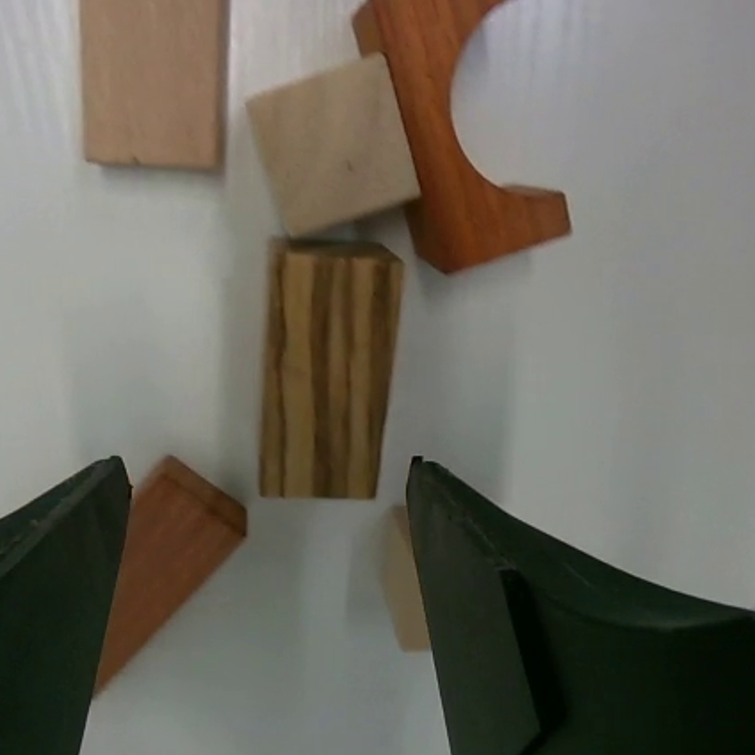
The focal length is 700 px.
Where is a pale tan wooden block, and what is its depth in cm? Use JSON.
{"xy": [332, 143], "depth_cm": 14.5}
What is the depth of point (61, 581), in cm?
11.1
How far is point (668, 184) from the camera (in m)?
0.178
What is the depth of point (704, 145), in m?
0.176
